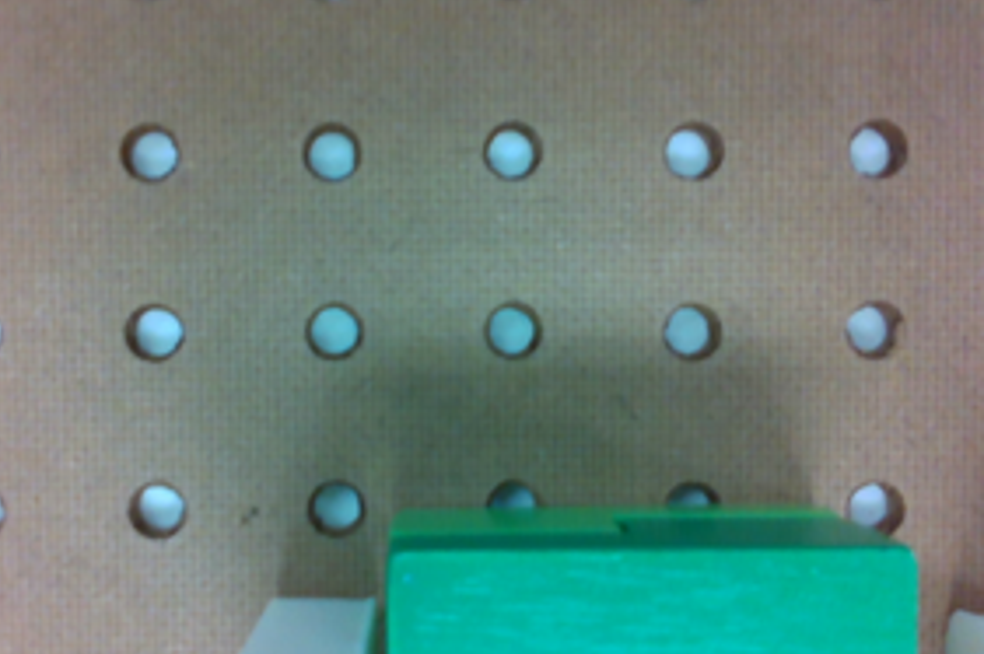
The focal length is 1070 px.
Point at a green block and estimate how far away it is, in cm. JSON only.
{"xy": [572, 645], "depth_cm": 12.2}
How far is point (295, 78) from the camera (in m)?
0.150
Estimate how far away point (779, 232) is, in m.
0.151
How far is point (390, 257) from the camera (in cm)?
15.1
